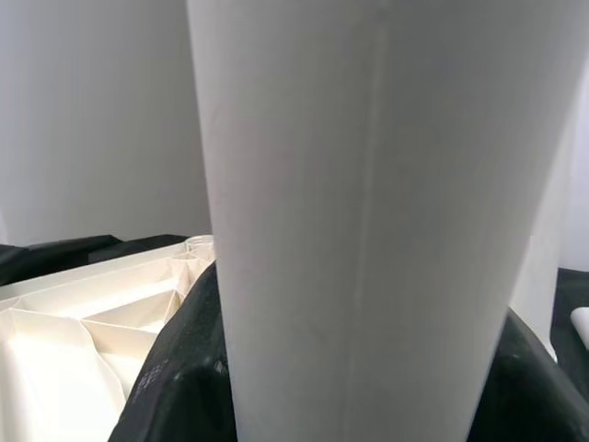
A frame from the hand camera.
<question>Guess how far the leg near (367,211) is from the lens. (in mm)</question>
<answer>It's about 49 millimetres away.</answer>
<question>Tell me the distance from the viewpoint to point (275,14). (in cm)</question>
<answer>4.4 centimetres from the camera.</answer>
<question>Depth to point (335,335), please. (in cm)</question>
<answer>Approximately 5.6 centimetres.</answer>
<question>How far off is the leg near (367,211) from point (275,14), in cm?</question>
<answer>Around 2.7 centimetres, point to point.</answer>
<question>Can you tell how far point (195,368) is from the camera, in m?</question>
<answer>Approximately 0.057 metres.</answer>
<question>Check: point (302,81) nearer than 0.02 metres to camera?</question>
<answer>no</answer>
